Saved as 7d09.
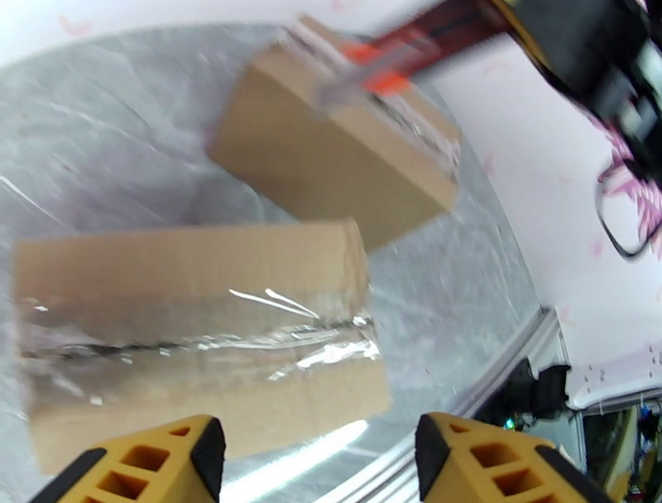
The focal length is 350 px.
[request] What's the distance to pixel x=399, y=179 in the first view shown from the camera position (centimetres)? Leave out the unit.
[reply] 30.1
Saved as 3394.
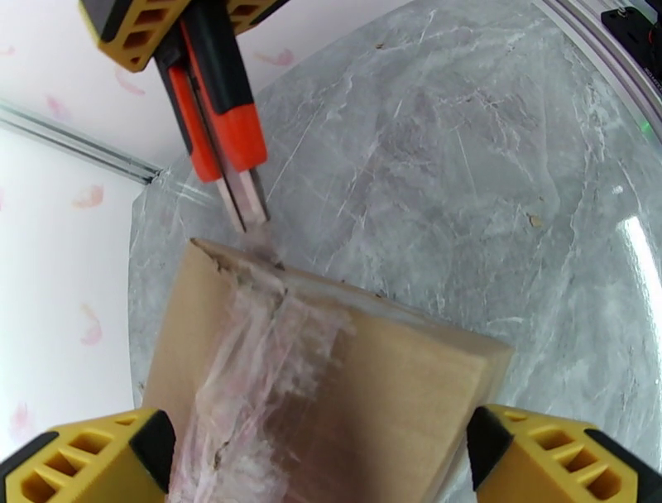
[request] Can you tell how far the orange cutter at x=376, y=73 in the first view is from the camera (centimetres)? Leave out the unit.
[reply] 14.9
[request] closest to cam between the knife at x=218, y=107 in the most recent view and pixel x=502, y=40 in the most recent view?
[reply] knife at x=218, y=107 in the most recent view
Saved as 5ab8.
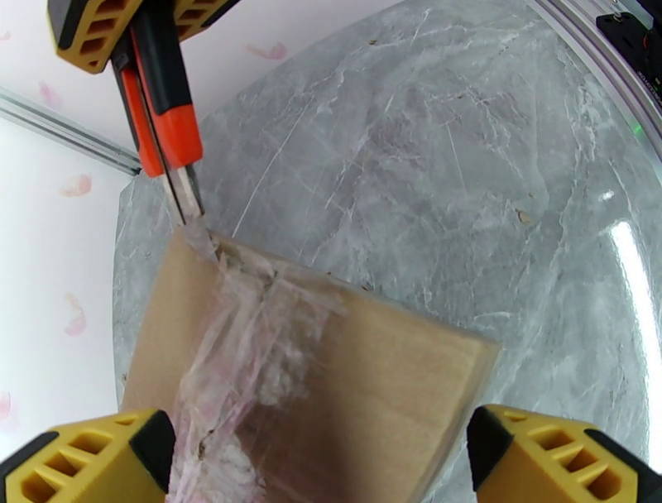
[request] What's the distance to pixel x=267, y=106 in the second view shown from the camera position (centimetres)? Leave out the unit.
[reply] 40.9
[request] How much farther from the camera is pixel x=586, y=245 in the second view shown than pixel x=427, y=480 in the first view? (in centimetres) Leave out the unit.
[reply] 10.7
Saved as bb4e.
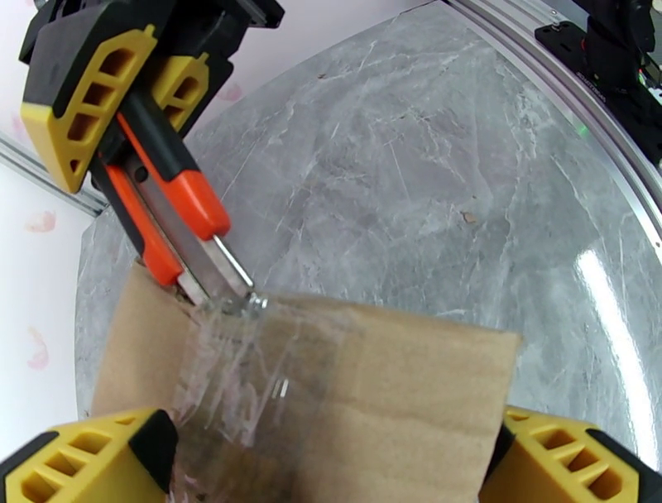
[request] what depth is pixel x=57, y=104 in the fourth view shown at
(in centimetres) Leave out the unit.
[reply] 6.8
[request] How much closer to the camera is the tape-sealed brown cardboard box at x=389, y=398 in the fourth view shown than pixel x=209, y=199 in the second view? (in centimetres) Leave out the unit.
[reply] 36.2
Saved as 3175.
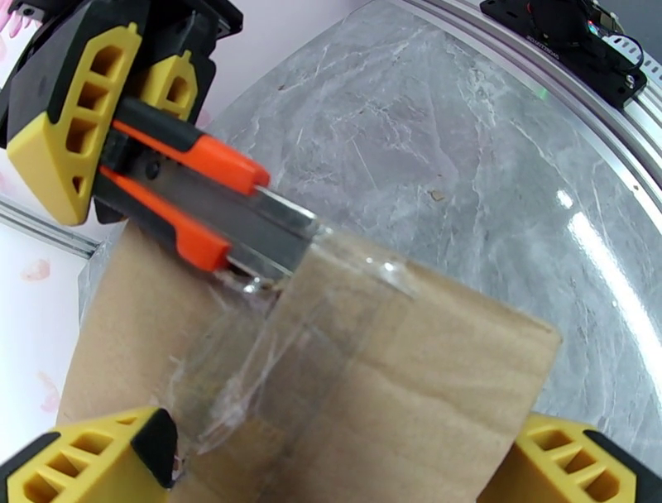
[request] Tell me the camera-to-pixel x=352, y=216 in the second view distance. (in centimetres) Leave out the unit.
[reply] 30.0
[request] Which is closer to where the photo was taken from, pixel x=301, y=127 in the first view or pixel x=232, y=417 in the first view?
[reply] pixel x=232, y=417 in the first view
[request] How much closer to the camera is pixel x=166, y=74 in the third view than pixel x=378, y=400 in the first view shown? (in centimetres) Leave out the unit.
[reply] 12.6
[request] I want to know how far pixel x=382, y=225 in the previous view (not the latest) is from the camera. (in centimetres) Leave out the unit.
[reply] 27.0
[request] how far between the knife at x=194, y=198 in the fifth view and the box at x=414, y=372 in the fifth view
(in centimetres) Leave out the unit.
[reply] 6.8
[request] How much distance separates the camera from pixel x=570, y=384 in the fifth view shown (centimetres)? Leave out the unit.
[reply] 16.2
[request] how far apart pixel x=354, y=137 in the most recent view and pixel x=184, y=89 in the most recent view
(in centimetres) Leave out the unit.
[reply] 21.6
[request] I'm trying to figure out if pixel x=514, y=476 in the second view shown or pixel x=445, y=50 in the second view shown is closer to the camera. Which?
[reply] pixel x=514, y=476 in the second view shown
